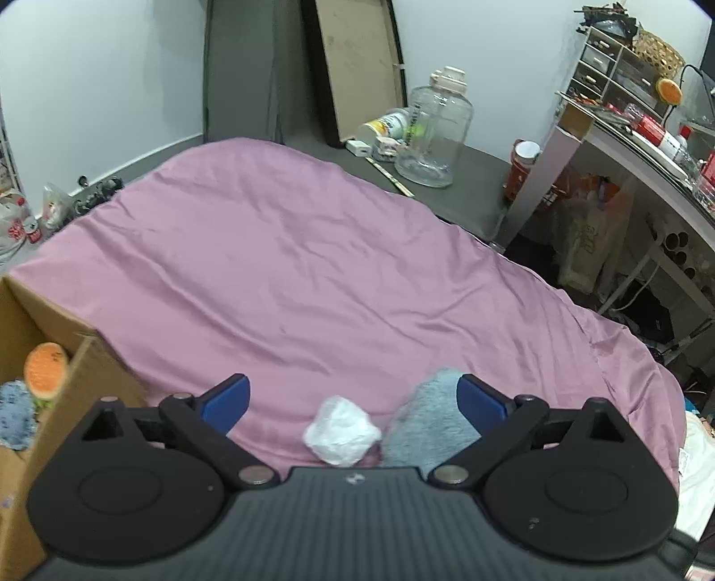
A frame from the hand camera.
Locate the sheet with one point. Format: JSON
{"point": [290, 267]}
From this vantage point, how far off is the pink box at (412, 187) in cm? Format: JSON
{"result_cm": null}
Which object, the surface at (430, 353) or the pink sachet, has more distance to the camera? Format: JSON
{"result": null}
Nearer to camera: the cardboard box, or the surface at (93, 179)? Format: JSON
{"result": "cardboard box"}
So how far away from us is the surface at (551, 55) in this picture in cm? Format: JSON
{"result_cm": 52.2}
